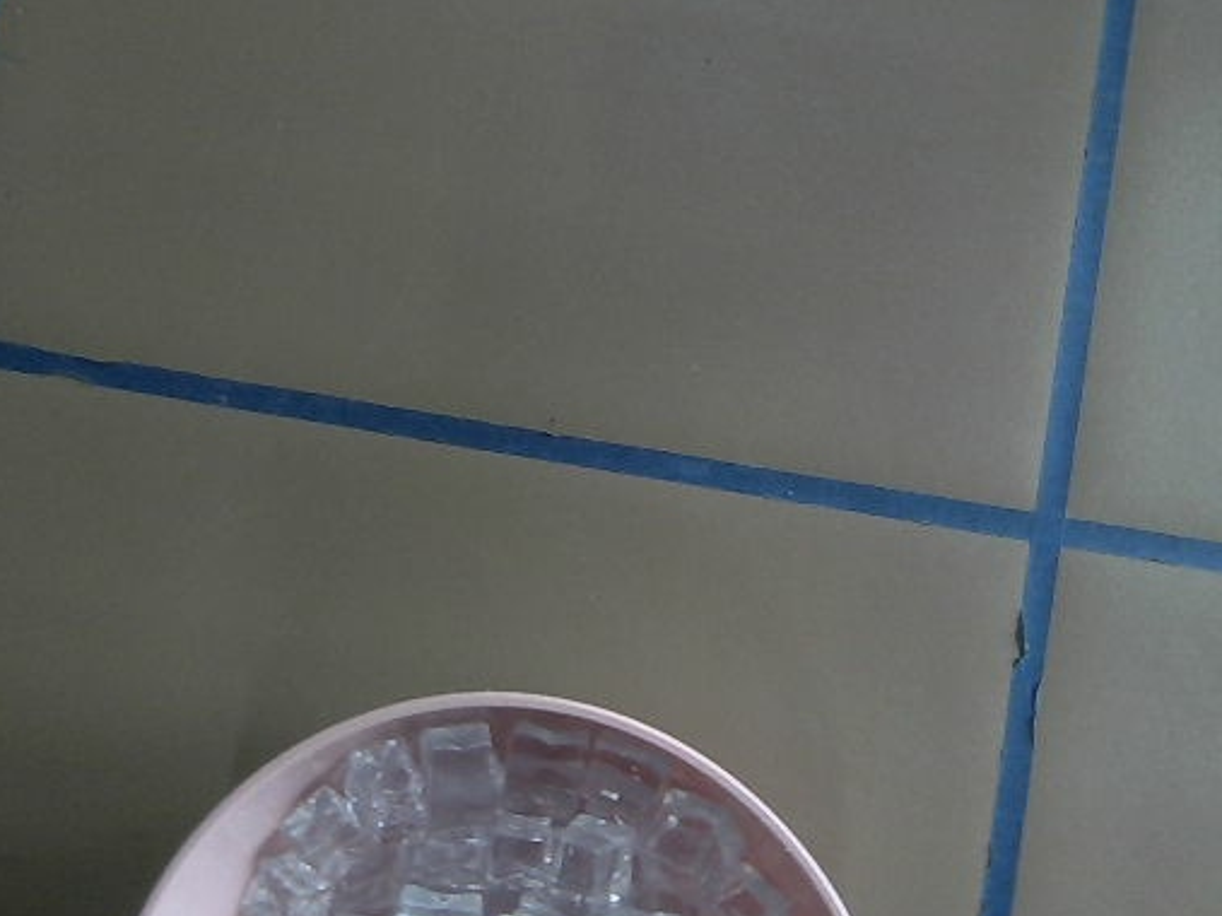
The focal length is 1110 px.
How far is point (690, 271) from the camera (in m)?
0.40
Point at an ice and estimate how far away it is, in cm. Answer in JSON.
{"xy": [463, 777], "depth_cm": 33.2}
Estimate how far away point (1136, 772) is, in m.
0.38
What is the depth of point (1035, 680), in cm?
37.9
